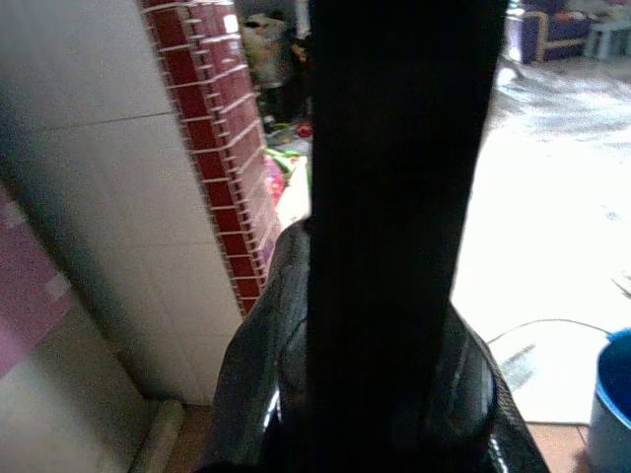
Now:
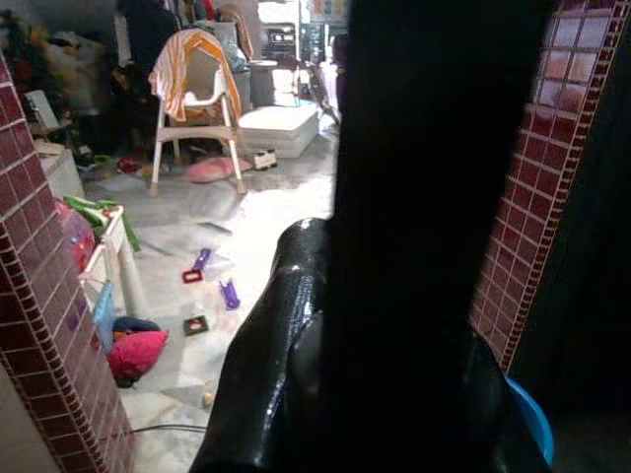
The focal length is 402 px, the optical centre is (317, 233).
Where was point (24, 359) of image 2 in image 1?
[239, 264]
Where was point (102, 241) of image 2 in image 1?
[289, 184]
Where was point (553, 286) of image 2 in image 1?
out of view
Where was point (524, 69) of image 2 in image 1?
on the gripper
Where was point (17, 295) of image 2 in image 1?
[237, 209]
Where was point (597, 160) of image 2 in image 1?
out of view
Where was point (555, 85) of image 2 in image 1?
out of view
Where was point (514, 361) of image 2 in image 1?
out of view
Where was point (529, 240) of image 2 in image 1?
out of view
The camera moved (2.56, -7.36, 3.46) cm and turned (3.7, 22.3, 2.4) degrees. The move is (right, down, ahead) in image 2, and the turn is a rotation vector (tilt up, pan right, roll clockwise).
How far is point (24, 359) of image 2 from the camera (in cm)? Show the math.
In image 1: (239, 264)
Lens distortion: small
Corrected for the turn = (239, 264) rotated by (-3.7, -22.3, -2.4) degrees = (54, 306)
Disparity in y = 306 - 359 = -53 px
Pixels from centre = 306 - 233 = 73 px
Depth = (focal length * move down - pixels from centre * move ahead) / disparity = (402 * (-7.36) - 73 * 3.46) / (-53) = (-2958.72 - 252.58) / (-53) = -3211.3 / (-53) = 60.6 cm
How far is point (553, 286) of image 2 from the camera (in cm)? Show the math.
In image 1: out of view, so can't triangulate
Estimated depth: about 81.2 cm
